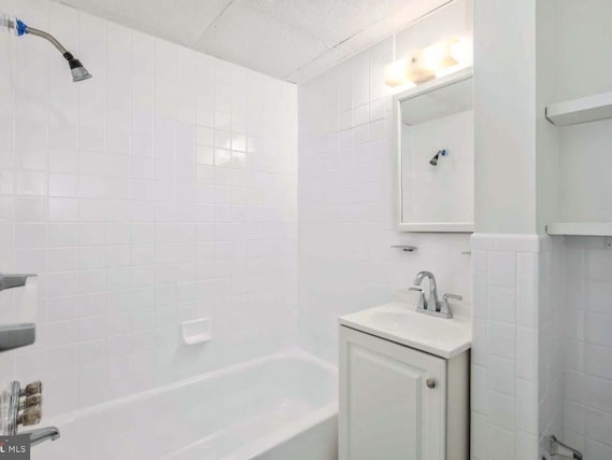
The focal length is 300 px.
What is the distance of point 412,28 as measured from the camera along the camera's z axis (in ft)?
5.53

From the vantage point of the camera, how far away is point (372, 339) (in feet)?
4.41

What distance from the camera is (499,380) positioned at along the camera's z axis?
3.61 ft

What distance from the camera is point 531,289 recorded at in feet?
3.37

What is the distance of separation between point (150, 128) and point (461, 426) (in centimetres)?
211

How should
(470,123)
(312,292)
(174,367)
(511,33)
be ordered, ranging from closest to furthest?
(511,33), (470,123), (174,367), (312,292)

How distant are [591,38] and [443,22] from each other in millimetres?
682

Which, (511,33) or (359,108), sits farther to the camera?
(359,108)

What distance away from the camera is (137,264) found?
175cm

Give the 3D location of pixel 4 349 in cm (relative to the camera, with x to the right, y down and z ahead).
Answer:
(-33, 13, 33)

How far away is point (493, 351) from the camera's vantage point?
1.12 meters

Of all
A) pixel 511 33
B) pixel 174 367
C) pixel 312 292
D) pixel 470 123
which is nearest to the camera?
pixel 511 33

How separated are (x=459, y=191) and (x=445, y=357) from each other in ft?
2.71

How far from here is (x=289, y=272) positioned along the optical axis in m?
2.40

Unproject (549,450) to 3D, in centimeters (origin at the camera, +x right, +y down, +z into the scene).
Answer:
(86, 78, 110)

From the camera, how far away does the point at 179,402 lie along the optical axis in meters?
1.83

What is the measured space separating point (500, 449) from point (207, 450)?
5.00 feet

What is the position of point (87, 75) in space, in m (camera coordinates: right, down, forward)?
(-1.05, -0.74, 1.44)

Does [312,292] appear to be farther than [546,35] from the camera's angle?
Yes

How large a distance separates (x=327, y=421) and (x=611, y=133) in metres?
1.69

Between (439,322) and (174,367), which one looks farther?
(174,367)

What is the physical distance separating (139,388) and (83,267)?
30.1 inches

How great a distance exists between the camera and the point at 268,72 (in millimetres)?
2213
